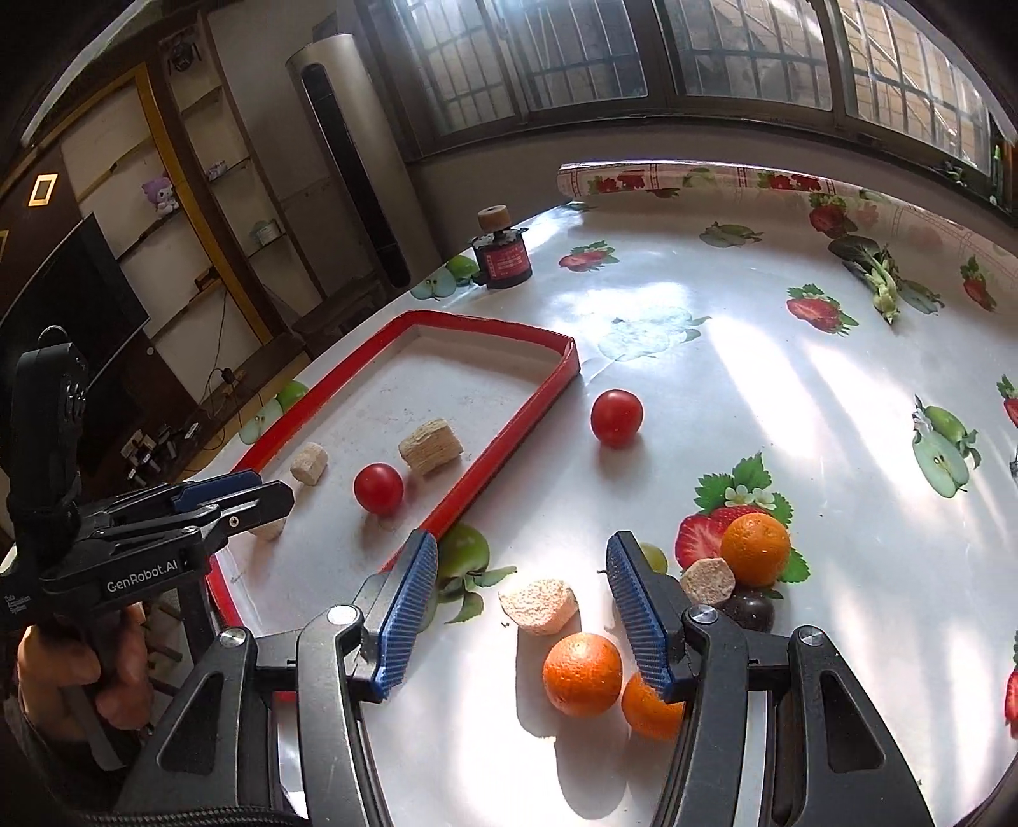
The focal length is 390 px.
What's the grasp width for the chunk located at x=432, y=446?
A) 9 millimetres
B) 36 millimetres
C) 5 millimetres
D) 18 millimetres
B
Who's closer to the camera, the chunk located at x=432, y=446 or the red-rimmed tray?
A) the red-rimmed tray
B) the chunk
B
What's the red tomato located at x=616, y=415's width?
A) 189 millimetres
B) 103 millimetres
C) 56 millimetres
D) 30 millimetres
D
